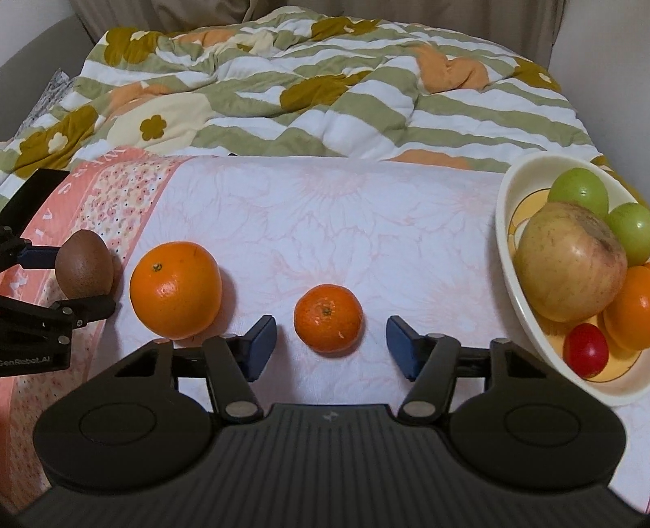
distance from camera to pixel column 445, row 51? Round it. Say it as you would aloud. seventy-one centimetres
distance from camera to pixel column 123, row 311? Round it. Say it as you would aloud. eighteen centimetres
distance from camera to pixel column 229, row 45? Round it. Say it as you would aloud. seventy-one centimetres
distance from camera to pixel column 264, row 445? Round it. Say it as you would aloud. five centimetres
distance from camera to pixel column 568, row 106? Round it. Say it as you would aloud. fifty-five centimetres
